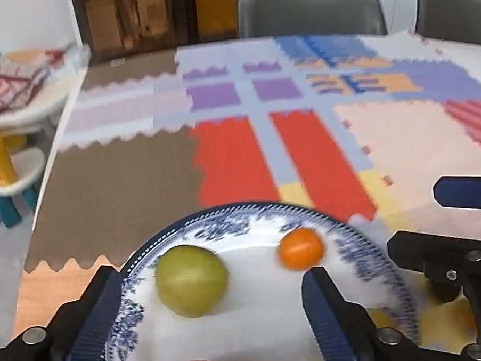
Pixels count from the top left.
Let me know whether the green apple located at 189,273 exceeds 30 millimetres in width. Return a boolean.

True

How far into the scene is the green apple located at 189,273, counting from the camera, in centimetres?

19.3 centimetres.

